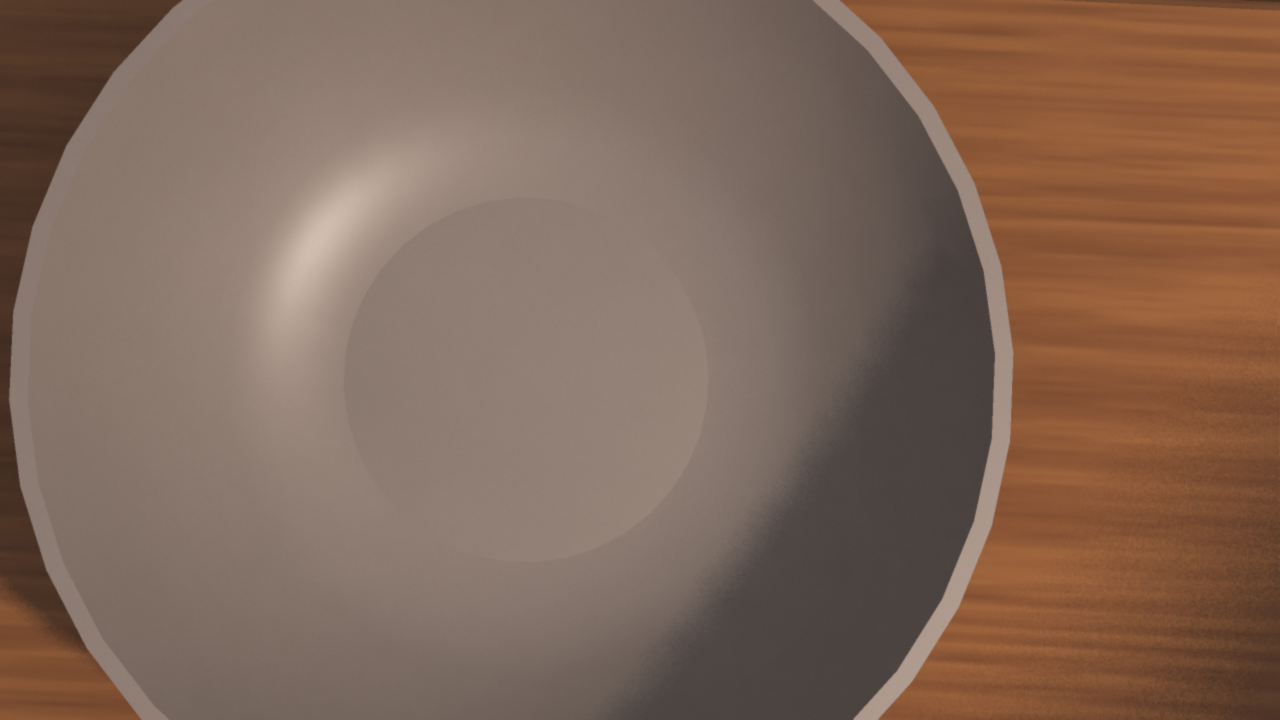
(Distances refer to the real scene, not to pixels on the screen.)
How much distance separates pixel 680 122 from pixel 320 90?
0.214ft

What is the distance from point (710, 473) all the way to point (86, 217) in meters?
0.121

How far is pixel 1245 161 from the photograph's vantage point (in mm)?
399

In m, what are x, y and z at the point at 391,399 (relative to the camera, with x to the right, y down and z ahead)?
(-0.046, 0.007, 0.394)

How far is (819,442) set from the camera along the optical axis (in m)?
0.384

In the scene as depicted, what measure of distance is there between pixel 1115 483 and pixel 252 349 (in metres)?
0.163

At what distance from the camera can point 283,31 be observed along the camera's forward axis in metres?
0.365

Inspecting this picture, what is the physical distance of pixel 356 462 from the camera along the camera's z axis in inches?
15.49

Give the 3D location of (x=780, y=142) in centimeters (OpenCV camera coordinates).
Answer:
(2.5, -3.9, 37.8)

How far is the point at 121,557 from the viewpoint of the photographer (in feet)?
1.180

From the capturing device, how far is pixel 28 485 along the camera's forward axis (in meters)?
0.346

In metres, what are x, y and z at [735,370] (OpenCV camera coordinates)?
(0.018, 0.002, 0.393)

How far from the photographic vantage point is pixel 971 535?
347mm

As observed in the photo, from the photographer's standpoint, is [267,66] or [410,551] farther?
[410,551]

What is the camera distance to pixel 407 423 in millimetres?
394

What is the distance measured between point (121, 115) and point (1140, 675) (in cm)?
21.1

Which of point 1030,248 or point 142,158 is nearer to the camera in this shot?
point 142,158

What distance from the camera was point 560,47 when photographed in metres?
0.381

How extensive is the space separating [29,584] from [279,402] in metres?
0.059

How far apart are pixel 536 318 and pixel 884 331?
0.066 metres
